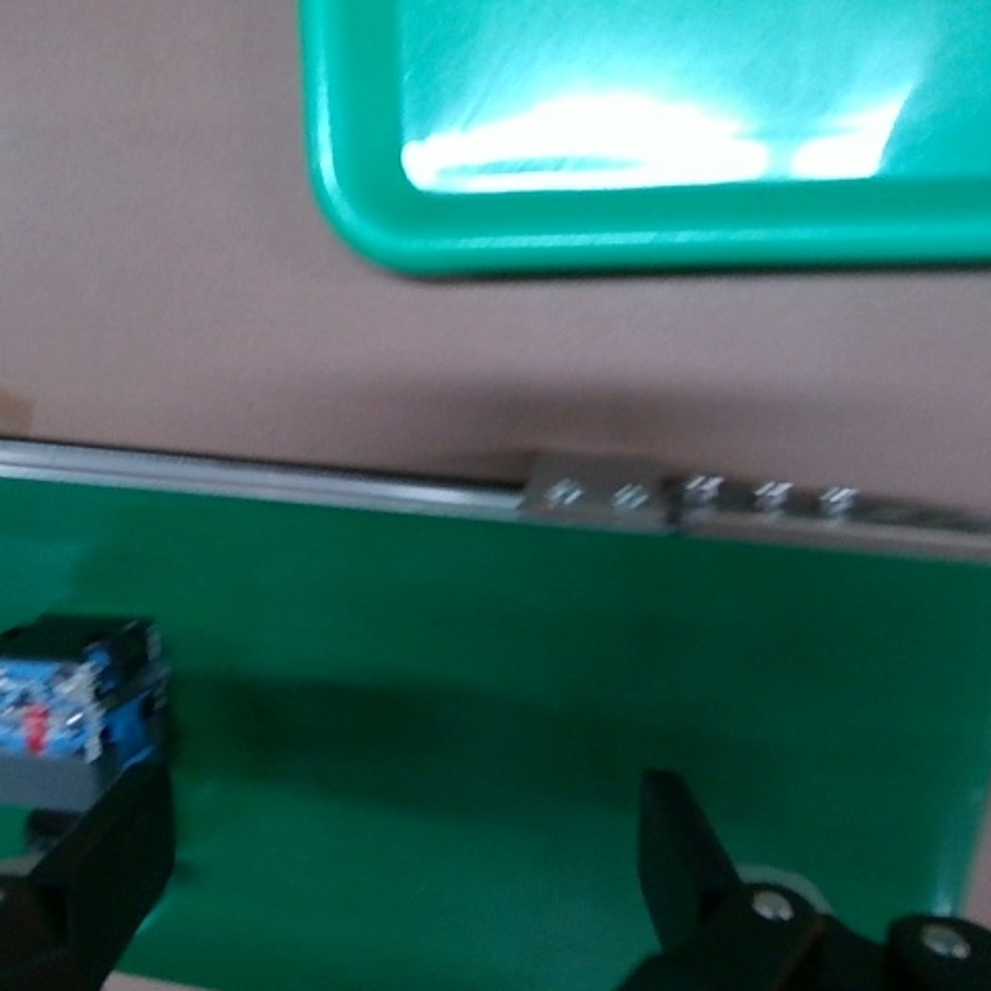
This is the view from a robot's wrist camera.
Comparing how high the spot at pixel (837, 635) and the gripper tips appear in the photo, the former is higher.
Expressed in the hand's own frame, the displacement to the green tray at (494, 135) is 20 mm to the right, 154 mm up and 79 mm forward.
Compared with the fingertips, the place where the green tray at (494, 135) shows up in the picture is higher.
